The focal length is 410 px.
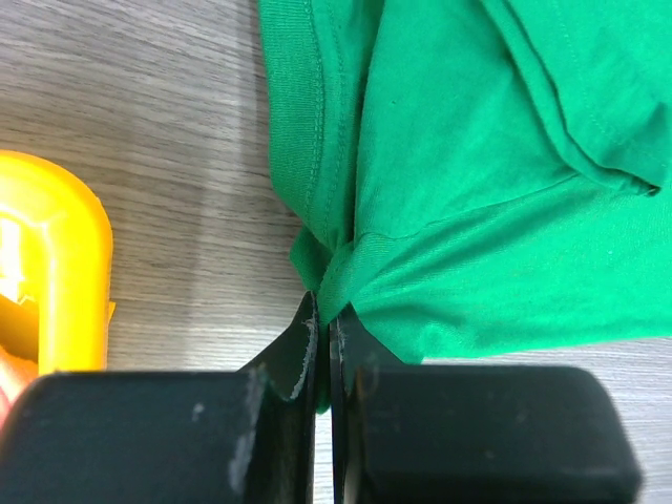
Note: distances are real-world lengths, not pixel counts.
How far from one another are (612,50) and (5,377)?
0.259m

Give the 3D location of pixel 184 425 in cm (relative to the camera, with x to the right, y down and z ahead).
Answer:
(-1.2, 1.3, 3.1)

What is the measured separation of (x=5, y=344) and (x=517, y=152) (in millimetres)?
204

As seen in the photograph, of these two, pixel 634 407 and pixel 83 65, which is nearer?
pixel 83 65

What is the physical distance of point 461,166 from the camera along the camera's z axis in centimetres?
16.7

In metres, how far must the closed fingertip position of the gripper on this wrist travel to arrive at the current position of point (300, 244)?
0.026

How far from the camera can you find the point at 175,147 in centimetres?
14.0

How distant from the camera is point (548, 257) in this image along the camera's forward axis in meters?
0.197

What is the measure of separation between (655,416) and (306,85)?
32.7 cm

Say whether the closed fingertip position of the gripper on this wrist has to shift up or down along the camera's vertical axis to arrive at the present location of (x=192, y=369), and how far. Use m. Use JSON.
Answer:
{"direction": "down", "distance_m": 0.028}

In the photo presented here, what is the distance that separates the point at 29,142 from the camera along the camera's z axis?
12.6 centimetres

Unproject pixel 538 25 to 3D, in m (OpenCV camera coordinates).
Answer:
(0.079, -0.090, 0.160)

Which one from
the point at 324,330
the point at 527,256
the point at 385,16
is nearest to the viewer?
the point at 324,330

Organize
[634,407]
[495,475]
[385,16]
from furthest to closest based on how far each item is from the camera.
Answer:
[634,407] → [385,16] → [495,475]

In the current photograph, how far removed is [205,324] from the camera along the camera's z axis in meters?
0.162

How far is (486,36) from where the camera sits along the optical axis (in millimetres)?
159

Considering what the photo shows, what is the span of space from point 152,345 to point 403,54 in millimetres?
145

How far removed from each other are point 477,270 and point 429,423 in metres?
0.161

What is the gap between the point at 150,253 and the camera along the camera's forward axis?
147 millimetres

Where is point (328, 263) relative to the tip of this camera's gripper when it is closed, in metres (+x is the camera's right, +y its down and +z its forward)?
(0.000, -0.015, 0.006)

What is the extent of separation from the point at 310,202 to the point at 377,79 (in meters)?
0.051

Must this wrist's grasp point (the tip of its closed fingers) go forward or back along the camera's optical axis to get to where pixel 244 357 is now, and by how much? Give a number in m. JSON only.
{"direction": "forward", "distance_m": 0.022}

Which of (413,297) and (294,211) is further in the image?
(413,297)

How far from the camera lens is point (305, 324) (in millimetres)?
114

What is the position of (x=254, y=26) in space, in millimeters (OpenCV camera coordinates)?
(-28, -77, 138)

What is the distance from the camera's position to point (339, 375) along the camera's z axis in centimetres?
8.1
